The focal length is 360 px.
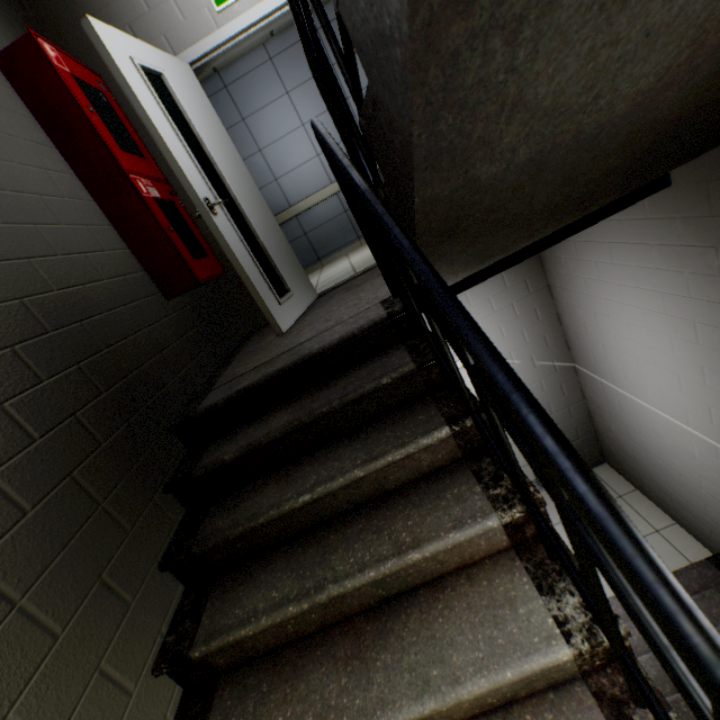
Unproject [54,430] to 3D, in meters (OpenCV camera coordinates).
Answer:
(-1.17, 0.27, 1.38)

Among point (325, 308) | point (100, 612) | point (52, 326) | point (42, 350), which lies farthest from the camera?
point (325, 308)

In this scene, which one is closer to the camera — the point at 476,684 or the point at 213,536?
the point at 476,684

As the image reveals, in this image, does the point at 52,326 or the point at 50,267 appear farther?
the point at 50,267

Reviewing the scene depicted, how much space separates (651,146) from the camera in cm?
124

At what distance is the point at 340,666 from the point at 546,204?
1723 millimetres

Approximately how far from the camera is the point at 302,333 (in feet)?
7.90

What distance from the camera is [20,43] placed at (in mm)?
2057

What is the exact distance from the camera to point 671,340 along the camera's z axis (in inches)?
97.2

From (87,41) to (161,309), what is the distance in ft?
7.50

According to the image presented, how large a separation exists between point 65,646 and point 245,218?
103 inches

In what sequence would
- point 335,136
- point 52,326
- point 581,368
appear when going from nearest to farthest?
point 52,326
point 581,368
point 335,136

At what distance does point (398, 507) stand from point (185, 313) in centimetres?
222

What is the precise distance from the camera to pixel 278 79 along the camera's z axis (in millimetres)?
5633

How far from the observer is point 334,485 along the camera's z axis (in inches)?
56.2

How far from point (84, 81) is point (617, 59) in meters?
3.10

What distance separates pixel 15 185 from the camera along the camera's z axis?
178cm

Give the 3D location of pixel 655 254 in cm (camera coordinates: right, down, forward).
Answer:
(184, -66, 225)

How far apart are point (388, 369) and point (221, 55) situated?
10.2ft

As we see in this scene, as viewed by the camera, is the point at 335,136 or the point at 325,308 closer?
the point at 325,308

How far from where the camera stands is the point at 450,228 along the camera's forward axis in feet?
3.67

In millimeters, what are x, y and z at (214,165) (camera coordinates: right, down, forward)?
(-1078, -1436, 2664)

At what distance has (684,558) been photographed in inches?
131
